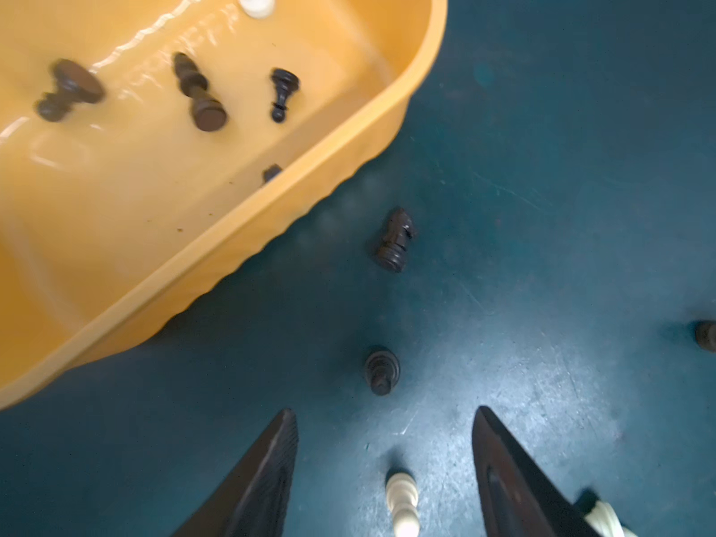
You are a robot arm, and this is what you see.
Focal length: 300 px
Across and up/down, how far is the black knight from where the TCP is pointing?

right: 6 millimetres, up: 28 millimetres

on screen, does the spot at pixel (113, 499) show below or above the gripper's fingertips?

below

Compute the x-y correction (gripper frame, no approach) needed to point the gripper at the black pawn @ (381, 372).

left: 1 millimetre, down: 23 millimetres

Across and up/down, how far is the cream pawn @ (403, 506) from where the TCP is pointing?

right: 9 millimetres, down: 63 millimetres

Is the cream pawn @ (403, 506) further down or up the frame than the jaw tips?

down

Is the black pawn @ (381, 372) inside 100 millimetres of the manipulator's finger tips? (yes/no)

yes

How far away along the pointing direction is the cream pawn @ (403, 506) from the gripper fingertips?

11 millimetres

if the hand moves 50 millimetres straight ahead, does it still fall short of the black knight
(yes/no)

yes

